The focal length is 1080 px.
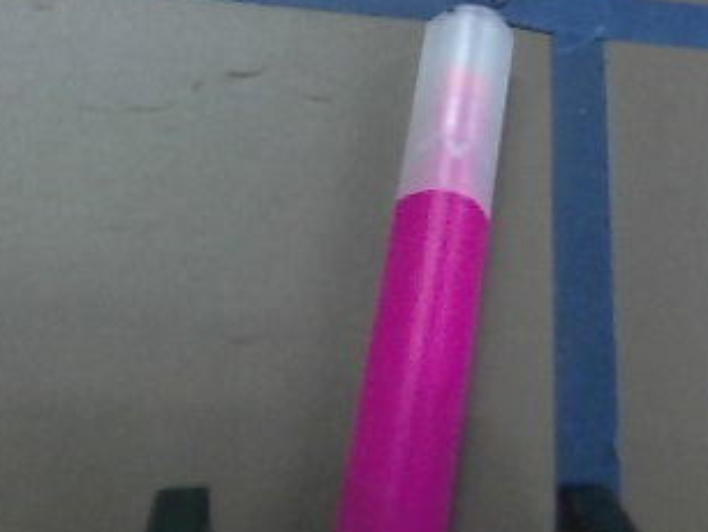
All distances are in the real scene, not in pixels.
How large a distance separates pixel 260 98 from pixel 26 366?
0.061 meters

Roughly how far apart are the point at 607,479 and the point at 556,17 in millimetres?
84

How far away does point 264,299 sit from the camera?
0.177 meters

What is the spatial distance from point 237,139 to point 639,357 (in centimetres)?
7.6

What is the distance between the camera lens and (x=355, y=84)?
192mm

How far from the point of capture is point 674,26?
20.1 centimetres

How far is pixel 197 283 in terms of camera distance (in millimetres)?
177

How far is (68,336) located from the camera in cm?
17.2

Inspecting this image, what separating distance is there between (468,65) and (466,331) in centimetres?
4.5

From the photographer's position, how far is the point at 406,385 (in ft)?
0.534

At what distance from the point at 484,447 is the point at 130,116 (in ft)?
0.267

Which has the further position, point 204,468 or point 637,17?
point 637,17

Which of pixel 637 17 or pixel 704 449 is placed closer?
pixel 704 449

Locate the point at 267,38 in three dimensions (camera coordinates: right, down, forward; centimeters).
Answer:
(-1.6, -4.2, 19.3)

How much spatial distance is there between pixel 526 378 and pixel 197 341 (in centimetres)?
5.3

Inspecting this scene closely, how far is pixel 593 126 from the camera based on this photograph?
0.192 m

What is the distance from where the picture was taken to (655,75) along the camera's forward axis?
0.197 m

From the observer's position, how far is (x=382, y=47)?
7.67 inches

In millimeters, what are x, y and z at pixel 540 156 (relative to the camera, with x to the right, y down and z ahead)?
(33, -19, 190)

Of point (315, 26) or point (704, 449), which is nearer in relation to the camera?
point (704, 449)

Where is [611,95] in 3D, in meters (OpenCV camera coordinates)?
(0.047, -0.031, 0.195)
